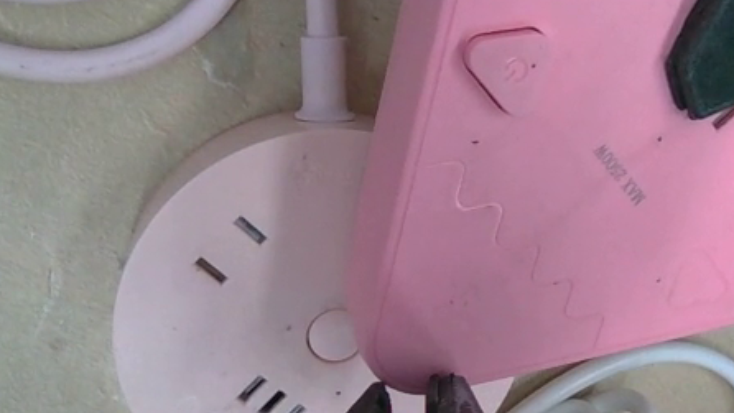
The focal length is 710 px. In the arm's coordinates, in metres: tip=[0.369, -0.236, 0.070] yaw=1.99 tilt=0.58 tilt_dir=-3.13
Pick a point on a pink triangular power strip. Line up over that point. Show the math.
Pink triangular power strip: pixel (588, 224)
Going straight down, the gripper lands at: (376, 295)
Error right in the picture ≈ 0.033 m
Error up in the picture ≈ 0.035 m
Picture right, in the arm's axes = (cos(yaw), sin(yaw)) = (cos(1.99), sin(1.99)) = (-0.407, 0.913)
Picture up, in the arm's axes = (-sin(yaw), cos(yaw)) = (-0.913, -0.407)
Move = error right · picture right + error up · picture up = 0.033 · (-0.407, 0.913) + 0.035 · (-0.913, -0.407) = (-0.045, 0.016) m
Goal = tip + move = (0.369, -0.236) + (-0.045, 0.016) = (0.324, -0.220) m
Length of the move = √((-0.045)² + 0.016²) = 0.048 m
Lined up before moving (within 0.02 m)? 0.048 ≥ 0.02, so no
